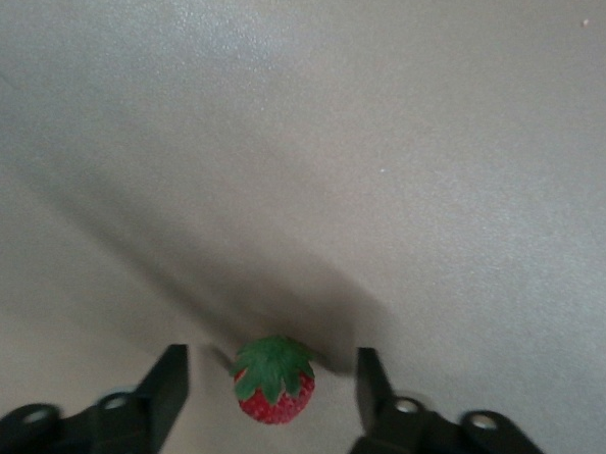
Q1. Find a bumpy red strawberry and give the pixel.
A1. column 272, row 380

